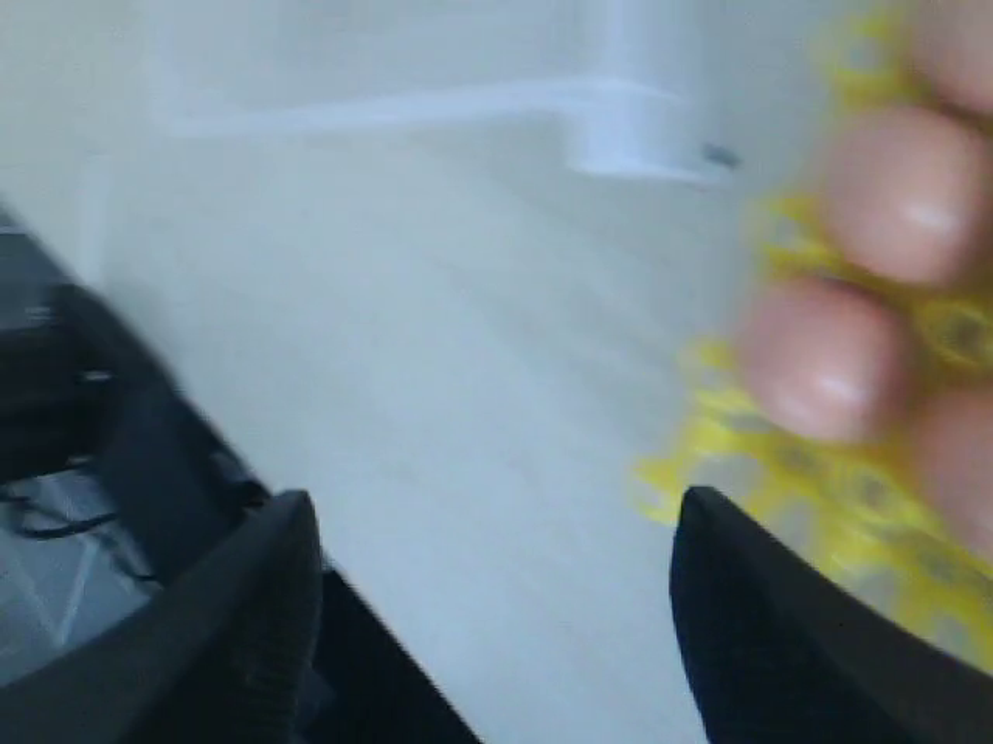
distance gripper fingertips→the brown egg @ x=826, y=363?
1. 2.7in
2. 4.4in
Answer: 2.
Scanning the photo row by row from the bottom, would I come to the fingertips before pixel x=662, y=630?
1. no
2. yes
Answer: 1.
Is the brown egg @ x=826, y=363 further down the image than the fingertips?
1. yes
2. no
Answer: 2.
